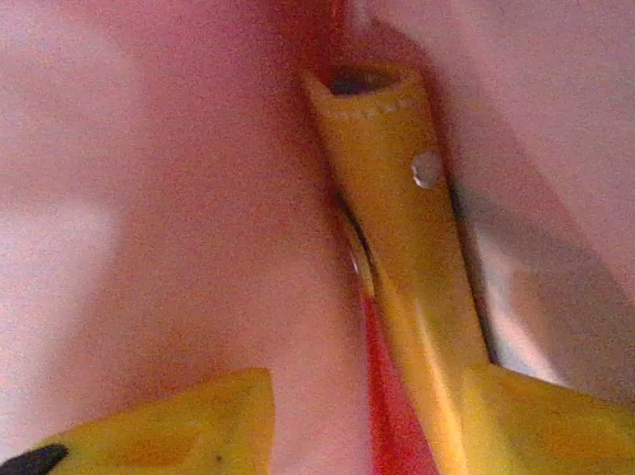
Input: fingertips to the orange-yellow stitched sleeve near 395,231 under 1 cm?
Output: No.
